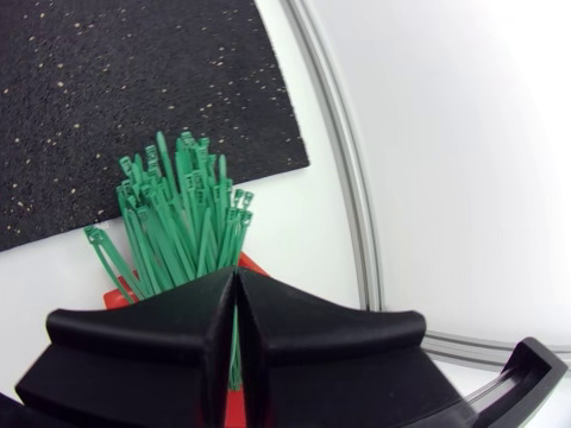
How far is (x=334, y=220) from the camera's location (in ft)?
1.568

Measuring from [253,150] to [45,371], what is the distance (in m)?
0.350

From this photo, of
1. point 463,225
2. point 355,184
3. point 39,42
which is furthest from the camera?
point 355,184

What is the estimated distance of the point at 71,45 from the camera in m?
0.196

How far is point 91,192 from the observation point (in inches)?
8.87

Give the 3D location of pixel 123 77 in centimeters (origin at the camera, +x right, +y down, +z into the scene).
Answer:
(-18.3, -15.9, 24.3)

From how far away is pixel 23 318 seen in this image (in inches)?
6.72

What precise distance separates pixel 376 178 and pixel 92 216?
45.2 centimetres

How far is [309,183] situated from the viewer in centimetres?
44.0

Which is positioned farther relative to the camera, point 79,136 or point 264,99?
point 264,99

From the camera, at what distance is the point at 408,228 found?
45.6cm

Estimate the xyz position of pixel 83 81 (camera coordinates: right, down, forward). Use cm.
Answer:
(-21.9, -14.9, 21.2)

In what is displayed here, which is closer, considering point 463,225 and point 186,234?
point 186,234

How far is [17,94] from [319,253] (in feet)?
1.603

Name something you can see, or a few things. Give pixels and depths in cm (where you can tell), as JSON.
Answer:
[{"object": "tie", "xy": [227, 357]}, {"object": "box", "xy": [115, 293], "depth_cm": 19.6}]

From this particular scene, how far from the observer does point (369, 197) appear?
48.8cm

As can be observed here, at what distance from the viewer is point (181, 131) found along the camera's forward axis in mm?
292

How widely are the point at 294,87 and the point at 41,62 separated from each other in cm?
38.9
